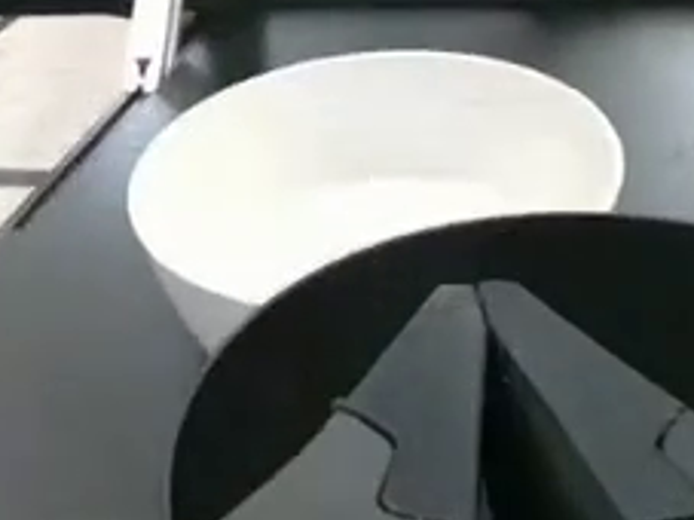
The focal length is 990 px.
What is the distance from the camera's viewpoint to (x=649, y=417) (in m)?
0.074

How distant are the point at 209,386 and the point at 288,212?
18.6cm

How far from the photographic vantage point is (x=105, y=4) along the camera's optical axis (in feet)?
2.065

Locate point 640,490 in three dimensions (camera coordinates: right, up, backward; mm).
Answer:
(18, -14, -63)

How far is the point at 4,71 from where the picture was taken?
265.7cm

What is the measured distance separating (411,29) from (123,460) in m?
0.315

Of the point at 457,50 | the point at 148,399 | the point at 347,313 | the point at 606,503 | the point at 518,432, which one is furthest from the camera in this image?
the point at 457,50

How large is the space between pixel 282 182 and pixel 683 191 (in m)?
0.156

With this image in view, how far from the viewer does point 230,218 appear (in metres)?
0.359

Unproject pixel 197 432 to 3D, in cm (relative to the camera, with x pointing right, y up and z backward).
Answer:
(-2.8, -3.2, -19.0)

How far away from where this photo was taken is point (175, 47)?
1.768ft

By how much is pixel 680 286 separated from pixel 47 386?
8.24 inches

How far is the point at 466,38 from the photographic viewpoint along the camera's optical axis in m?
0.519

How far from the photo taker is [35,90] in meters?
2.546

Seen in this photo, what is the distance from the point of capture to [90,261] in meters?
0.392

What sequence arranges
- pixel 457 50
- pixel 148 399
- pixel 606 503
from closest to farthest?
pixel 606 503
pixel 148 399
pixel 457 50

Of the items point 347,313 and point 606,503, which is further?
point 347,313

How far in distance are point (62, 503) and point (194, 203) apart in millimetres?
105

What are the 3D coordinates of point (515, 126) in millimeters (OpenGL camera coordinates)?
(60, 48, -352)

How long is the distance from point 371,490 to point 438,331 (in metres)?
0.030

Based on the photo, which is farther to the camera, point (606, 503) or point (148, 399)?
point (148, 399)

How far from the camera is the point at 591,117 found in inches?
12.68
